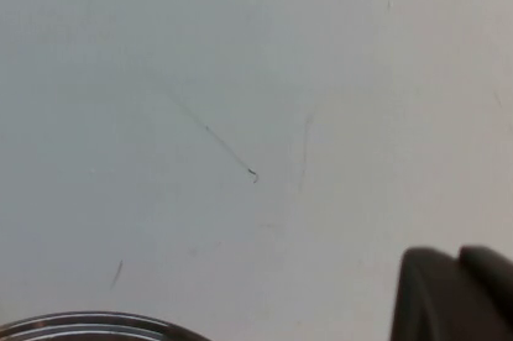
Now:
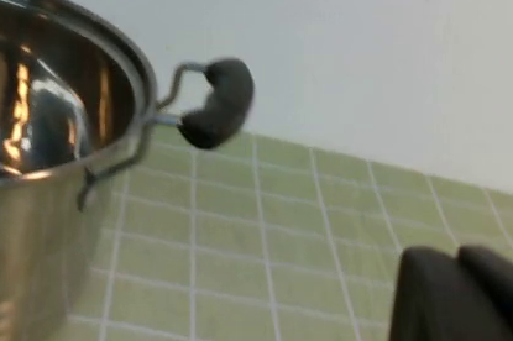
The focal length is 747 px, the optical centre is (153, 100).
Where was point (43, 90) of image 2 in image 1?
out of view
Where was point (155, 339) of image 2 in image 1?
out of view
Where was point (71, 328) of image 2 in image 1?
out of view
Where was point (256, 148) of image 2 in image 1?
out of view
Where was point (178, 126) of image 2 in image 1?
out of view
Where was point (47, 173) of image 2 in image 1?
out of view
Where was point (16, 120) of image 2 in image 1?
out of view
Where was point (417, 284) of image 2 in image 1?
on the gripper
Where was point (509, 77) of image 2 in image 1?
out of view
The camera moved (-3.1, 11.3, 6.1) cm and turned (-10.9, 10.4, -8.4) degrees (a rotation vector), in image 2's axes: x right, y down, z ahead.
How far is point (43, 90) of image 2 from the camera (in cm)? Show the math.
Match in image 1: out of view, so can't triangulate
Depth by eye ≈ 46.2 cm
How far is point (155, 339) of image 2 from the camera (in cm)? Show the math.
Match in image 1: out of view, so can't triangulate
Depth by eye ≈ 40.0 cm
